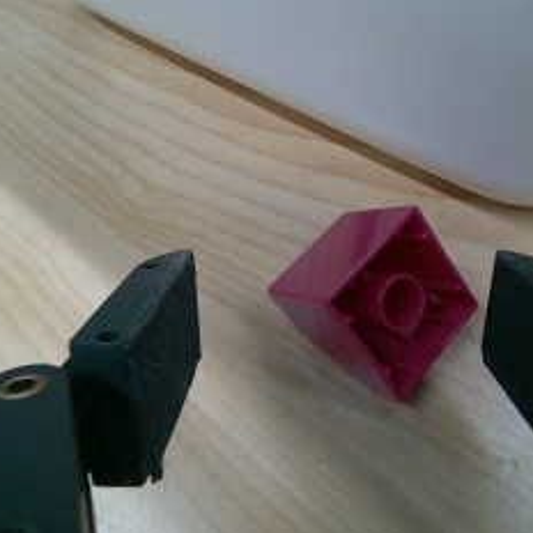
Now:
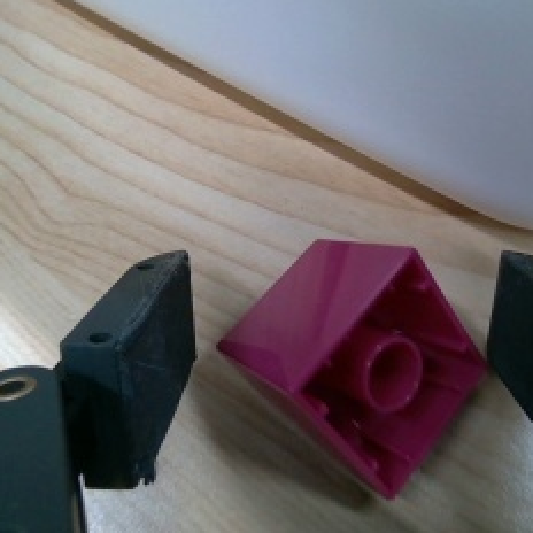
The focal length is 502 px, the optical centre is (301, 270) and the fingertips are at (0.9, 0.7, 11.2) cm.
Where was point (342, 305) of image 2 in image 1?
[360, 249]
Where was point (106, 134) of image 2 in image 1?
[176, 142]
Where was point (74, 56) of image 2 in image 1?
[149, 83]
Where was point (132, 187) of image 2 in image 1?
[197, 182]
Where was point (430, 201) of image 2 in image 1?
[437, 187]
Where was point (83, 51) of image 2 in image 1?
[156, 79]
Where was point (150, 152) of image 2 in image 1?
[211, 155]
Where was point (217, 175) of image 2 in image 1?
[264, 172]
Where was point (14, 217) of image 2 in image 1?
[105, 206]
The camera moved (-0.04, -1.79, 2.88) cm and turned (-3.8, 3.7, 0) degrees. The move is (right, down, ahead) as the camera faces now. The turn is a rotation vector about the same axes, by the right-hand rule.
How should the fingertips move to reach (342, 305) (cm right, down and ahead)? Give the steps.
Same point in image 1: (360, 249)
Lens distortion: small
Corrected for the turn = (360, 249) rotated by (3.8, -3.7, 0) degrees = (328, 216)
Parallax in y = 216 − 305 = -89 px
Pixels from centre = 216 − 270 = -54 px
Depth = (focal length × move down − pixels from centre × move ahead) / parallax = (502 × (-1.79) − (-54) × 2.88) / (-89) = (-898.58 − (-155.52)) / (-89) = -743.06 / (-89) = 8.3 cm
Right of the camera = (x − centre x) × depth / focal length = (342 − 301) × 8.3 / 502 = 0.7 cm
Down from the camera = (y − centre y) × depth / focal length = (305 − 270) × 8.3 / 502 = 0.6 cm
From the fingertips = (right, down, depth) − fingertips = (0.7, 0.6, 8.3) − (0.9, 0.7, 11.2) = (-0.2, -0.1, -2.9) cm
Would the fingertips close on that exact spot? maybe
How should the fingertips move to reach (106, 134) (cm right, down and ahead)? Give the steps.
Same point in image 1: (176, 142)
Lens distortion: small
Corrected for the turn = (176, 142) rotated by (3.8, -3.7, 0) degrees = (138, 103)
Parallax in x = 138 − 106 = 32 px
Pixels from centre = 138 − 301 = -163 px
Depth = (focal length × move right − pixels from centre × move ahead) / parallax = (502 × (-0.04) − (-163) × 2.88) / 32 = (-20.08 − (-469.44)) / 32 = 449.36 / 32 = 14.0 cm
Right of the camera = (x − centre x) × depth / focal length = (106 − 301) × 14.0 / 502 = -5.4 cm
Down from the camera = (y − centre y) × depth / focal length = (134 − 270) × 14.0 / 502 = -3.8 cm
From the fingertips = (right, down, depth) − fingertips = (-5.4, -3.8, 14.0) − (0.9, 0.7, 11.2) = (-6.3, -4.5, 2.8) cm
Would the fingertips close on that exact spot? no
